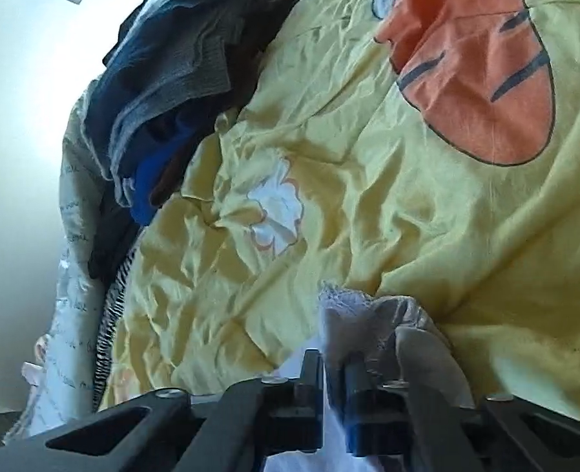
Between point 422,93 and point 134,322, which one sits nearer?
point 422,93

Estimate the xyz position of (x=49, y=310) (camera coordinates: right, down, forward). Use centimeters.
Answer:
(-101.6, 30.5, 182.8)

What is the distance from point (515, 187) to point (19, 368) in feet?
7.28

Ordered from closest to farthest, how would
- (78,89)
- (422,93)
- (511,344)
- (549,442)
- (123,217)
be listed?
(549,442) < (511,344) < (422,93) < (123,217) < (78,89)

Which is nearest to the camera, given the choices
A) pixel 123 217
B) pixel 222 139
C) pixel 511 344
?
pixel 511 344

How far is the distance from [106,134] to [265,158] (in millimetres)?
248

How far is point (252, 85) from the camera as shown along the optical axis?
0.40 meters

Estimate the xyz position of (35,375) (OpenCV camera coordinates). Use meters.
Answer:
(-0.750, 0.400, 1.225)

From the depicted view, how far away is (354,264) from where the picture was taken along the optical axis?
19.2 centimetres

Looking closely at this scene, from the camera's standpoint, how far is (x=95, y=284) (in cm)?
79.5

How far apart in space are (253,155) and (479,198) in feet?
0.69

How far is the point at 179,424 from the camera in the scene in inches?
3.08

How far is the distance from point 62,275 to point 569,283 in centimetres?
121.8

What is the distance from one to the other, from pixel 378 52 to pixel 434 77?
2.24 inches

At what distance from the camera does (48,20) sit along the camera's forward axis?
1.51m

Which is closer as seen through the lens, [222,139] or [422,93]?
[422,93]

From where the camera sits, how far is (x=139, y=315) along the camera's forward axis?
0.38m

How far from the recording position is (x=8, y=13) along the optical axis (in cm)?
143.5

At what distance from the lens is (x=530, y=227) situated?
0.13 m

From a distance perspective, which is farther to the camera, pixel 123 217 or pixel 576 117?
pixel 123 217

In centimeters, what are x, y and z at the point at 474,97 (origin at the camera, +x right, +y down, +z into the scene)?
(6.8, -5.3, 16.6)

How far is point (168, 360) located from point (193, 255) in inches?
3.13

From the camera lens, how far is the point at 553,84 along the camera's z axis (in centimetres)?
13.7
